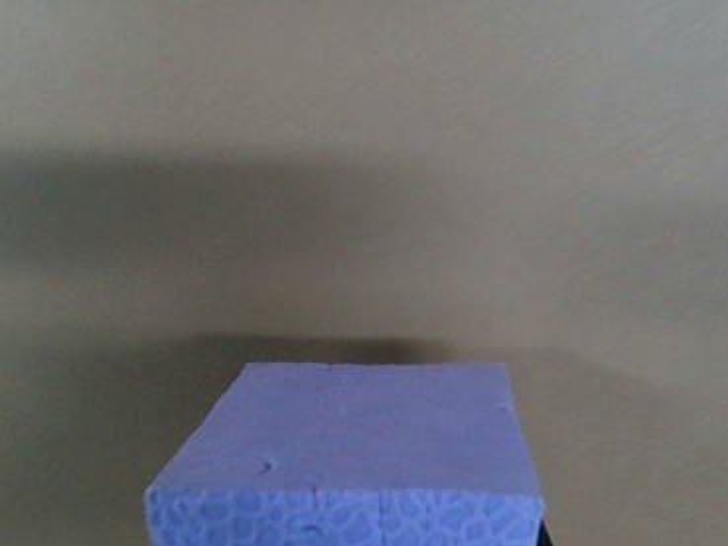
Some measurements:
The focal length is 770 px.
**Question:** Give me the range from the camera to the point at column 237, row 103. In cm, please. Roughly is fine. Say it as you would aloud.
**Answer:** Twenty centimetres.

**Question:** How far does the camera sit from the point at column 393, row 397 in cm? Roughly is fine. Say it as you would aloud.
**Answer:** Fifteen centimetres.

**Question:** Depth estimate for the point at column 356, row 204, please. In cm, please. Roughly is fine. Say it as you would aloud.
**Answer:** Twenty-one centimetres.

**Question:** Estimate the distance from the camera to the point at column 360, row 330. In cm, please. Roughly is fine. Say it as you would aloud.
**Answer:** Twenty-one centimetres.

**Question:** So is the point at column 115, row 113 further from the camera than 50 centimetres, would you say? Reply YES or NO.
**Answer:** NO.

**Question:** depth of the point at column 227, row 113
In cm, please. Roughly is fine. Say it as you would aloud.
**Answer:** Twenty centimetres.

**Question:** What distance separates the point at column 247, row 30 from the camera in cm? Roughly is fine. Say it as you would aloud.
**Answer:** Twenty centimetres.

